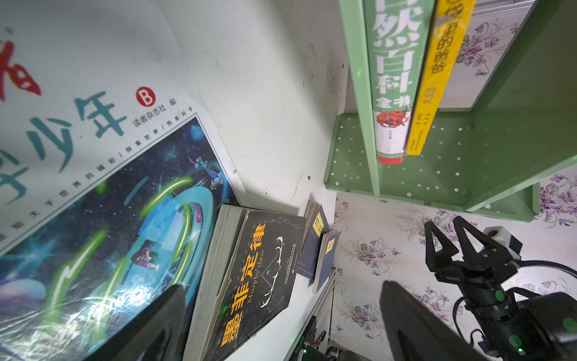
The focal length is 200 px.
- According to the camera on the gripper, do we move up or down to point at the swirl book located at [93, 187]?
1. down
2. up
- 2. up
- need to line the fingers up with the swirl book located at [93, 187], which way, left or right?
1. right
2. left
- 2. left
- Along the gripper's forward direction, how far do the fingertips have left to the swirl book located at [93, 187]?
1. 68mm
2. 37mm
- 2. 37mm
